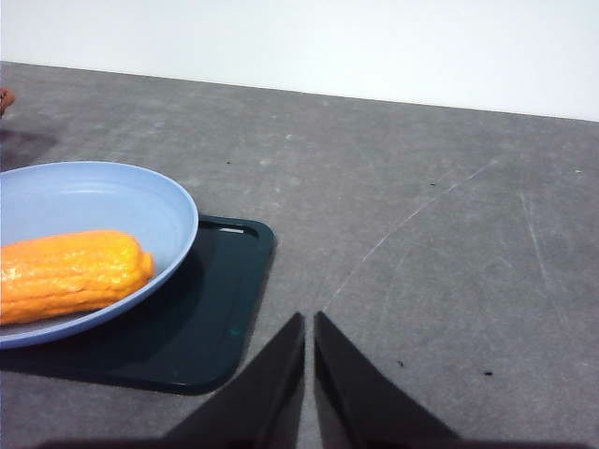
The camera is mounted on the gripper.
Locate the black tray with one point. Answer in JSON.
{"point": [201, 338]}
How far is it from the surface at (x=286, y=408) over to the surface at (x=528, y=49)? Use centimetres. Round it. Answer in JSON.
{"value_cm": 70}
